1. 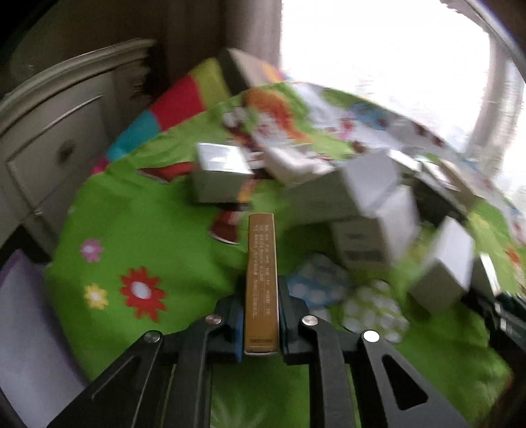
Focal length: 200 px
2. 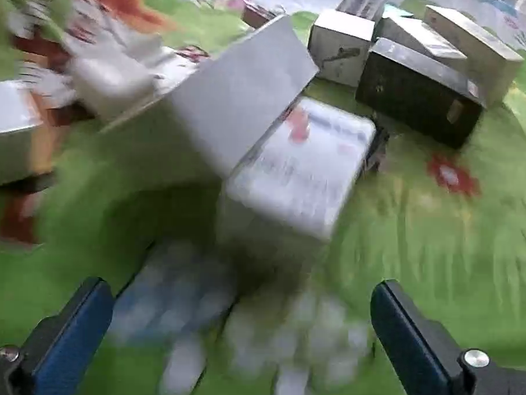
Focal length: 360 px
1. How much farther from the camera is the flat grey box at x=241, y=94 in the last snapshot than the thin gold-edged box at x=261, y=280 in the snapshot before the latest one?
32 millimeters
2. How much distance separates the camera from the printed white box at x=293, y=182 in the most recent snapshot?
126 millimeters
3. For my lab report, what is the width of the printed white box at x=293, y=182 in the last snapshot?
39 millimeters
